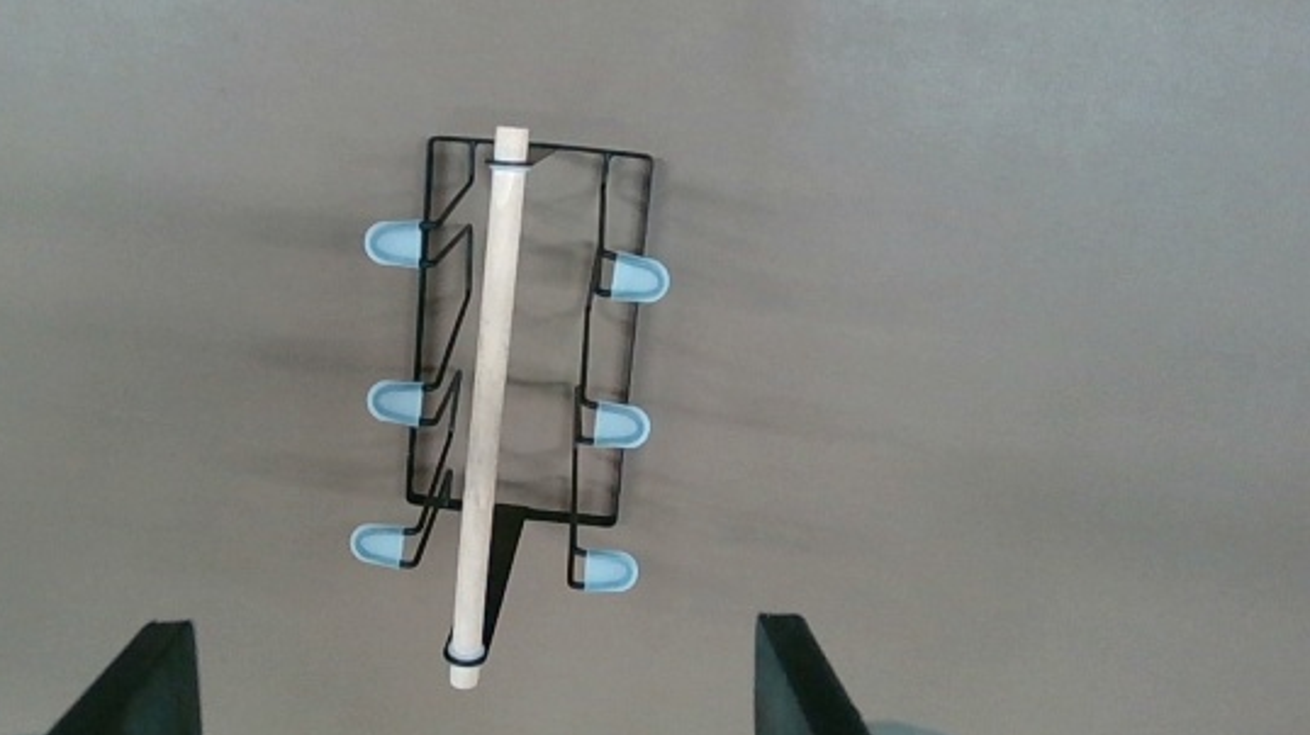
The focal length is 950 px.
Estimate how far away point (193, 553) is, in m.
0.616
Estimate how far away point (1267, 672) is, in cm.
56.8
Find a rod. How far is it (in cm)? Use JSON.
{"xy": [510, 169], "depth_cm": 37.9}
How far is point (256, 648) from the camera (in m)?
0.625
